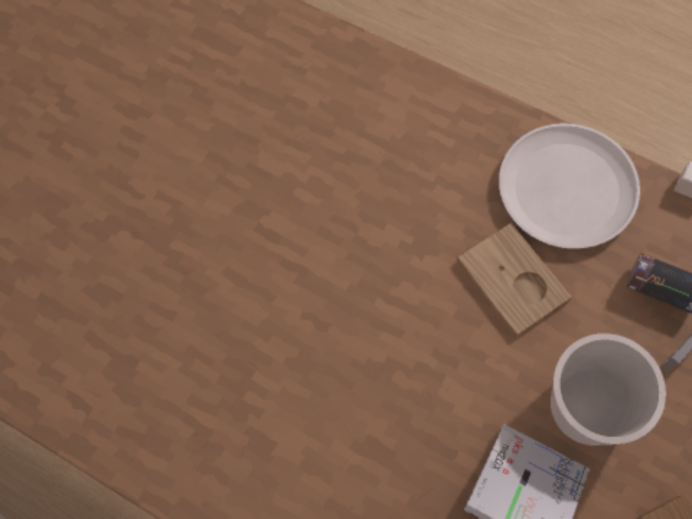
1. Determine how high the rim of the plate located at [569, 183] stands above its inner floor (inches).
around 0.4 in
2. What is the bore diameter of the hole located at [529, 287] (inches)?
around 1.2 in
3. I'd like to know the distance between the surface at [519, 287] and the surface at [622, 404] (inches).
around 5.2 in
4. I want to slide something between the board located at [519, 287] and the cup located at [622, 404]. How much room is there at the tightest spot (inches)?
around 1.9 in
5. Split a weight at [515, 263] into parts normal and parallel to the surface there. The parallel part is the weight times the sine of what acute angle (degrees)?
around 0°
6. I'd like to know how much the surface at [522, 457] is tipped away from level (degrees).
around 25°
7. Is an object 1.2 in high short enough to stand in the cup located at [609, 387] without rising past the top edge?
yes
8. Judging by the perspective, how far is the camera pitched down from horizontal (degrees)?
around 67°
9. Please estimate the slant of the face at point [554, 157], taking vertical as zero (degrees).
around 90°
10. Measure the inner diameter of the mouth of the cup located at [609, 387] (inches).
around 3.0 in
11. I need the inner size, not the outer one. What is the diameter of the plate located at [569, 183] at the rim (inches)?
around 4.9 in
